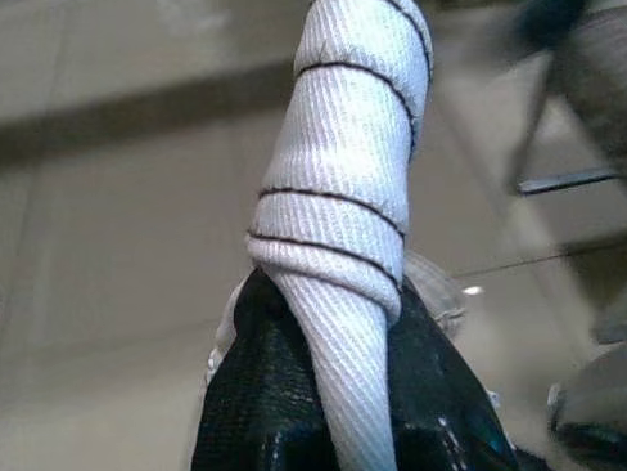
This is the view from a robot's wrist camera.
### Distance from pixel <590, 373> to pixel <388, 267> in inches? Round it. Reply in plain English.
As the crow flies, pixel <388, 267> to pixel <590, 373> is 22 inches.

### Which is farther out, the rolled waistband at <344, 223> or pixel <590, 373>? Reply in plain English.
When the rolled waistband at <344, 223> and pixel <590, 373> are compared by camera distance, the farther is pixel <590, 373>.

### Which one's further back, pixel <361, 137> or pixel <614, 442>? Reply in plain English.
Given pixel <361, 137> and pixel <614, 442>, the farther one from the lens is pixel <614, 442>.

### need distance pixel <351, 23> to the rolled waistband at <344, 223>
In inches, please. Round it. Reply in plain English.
Going straight from pixel <351, 23> to the rolled waistband at <344, 223> covers 1 inch.

